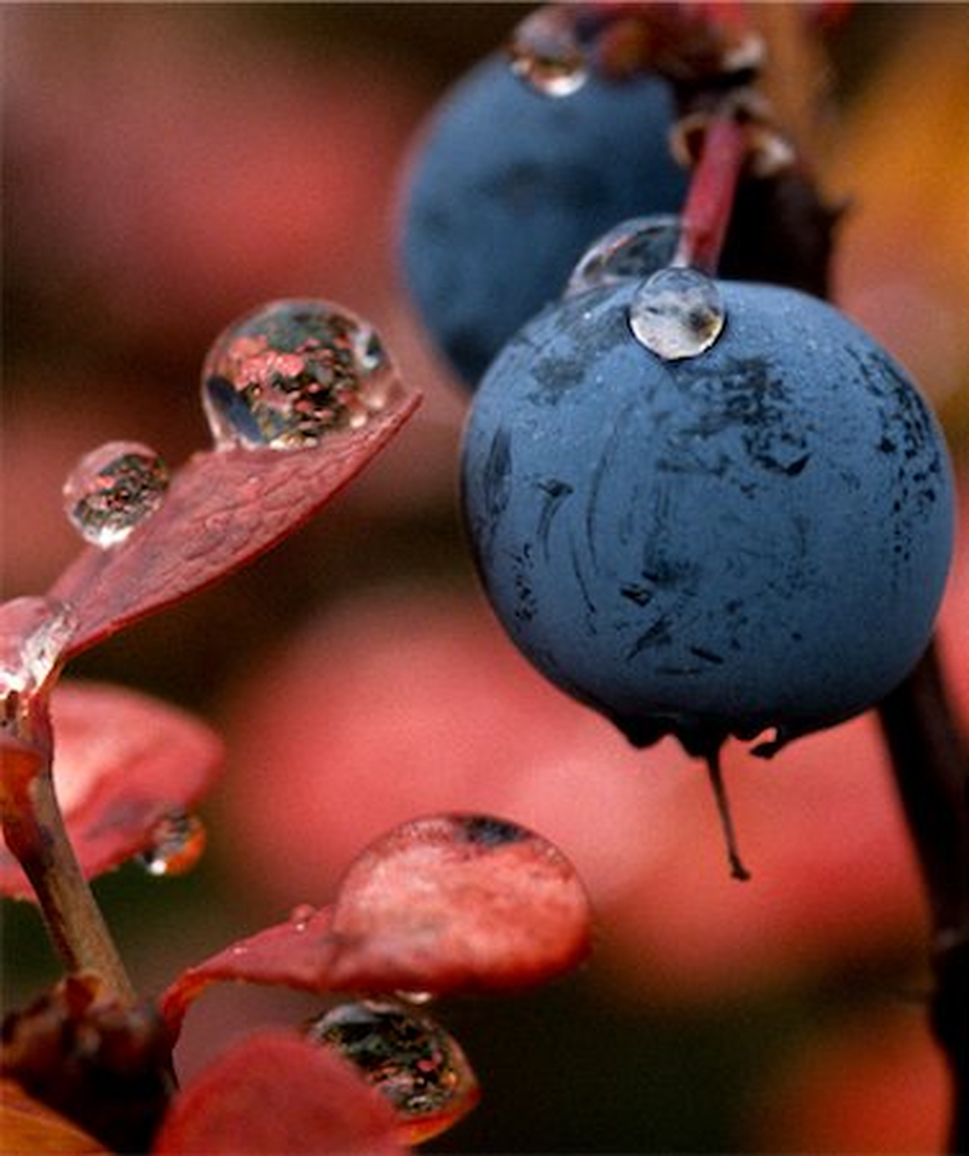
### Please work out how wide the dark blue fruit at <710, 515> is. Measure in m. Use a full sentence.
The dark blue fruit at <710, 515> has a width of 0.010 m.

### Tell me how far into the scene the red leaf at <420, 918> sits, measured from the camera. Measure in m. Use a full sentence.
The camera is separated from the red leaf at <420, 918> by 0.054 m.

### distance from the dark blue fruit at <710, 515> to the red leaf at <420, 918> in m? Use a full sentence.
Between the dark blue fruit at <710, 515> and the red leaf at <420, 918>, the distance is 0.012 m.

